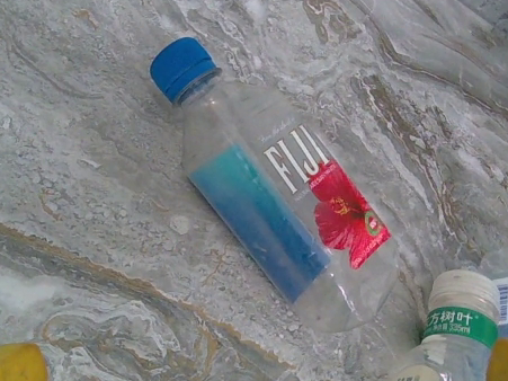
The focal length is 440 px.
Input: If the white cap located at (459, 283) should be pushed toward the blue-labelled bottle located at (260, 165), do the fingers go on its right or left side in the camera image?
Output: right
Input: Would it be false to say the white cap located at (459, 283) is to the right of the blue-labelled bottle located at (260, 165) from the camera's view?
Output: no
